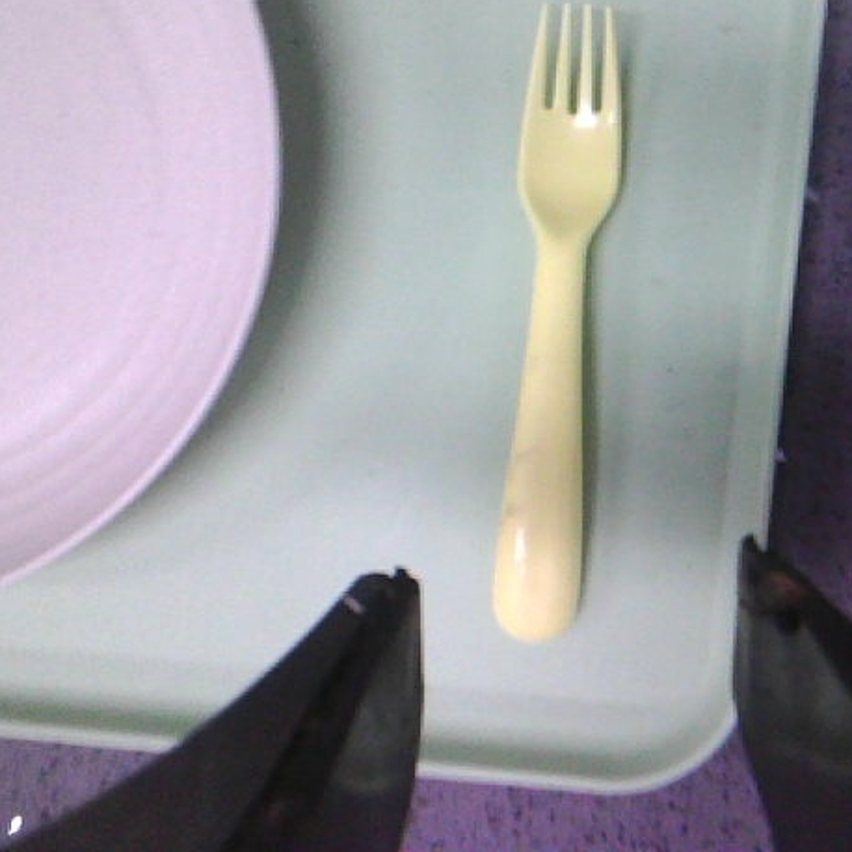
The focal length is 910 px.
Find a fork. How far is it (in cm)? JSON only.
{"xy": [568, 177], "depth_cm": 23.0}
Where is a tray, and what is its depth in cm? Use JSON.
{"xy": [348, 452], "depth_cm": 23.7}
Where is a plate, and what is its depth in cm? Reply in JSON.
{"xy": [121, 99], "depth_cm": 23.3}
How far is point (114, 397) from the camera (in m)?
0.233
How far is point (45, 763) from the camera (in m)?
0.241
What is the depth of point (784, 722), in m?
0.097
